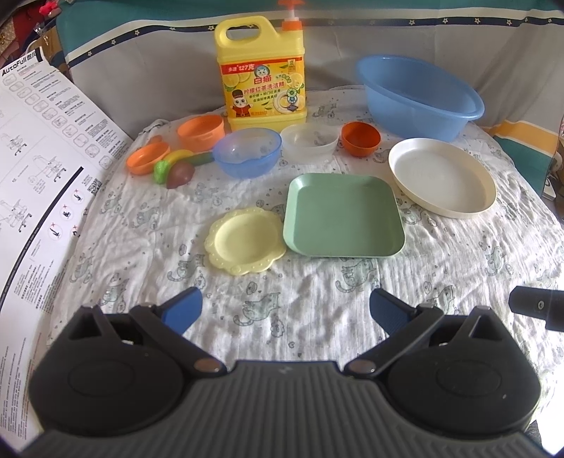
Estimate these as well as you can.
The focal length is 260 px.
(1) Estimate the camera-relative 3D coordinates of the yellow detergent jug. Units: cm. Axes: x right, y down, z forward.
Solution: (-3.9, -26.3, 37.7)
